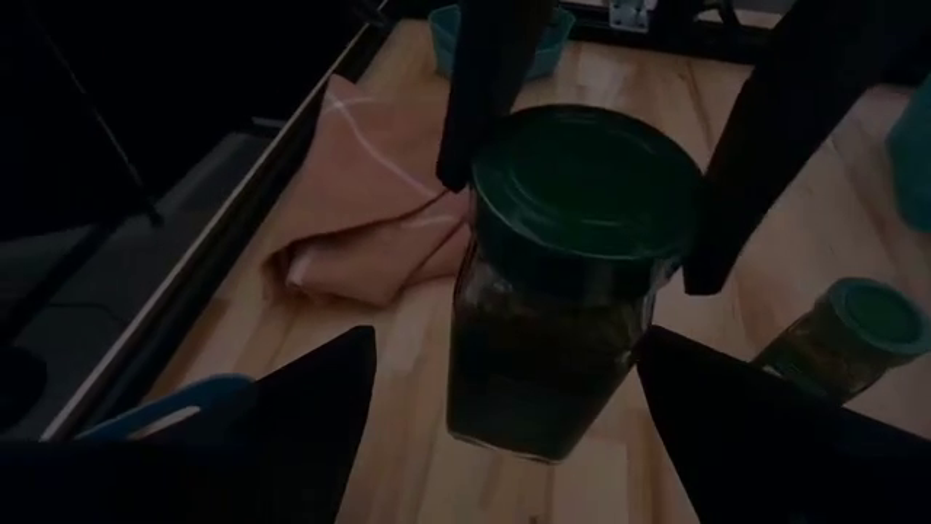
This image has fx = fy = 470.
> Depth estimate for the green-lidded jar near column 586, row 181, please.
Around 8.5 centimetres
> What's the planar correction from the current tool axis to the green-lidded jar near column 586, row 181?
1.1 centimetres right / 4.1 centimetres up
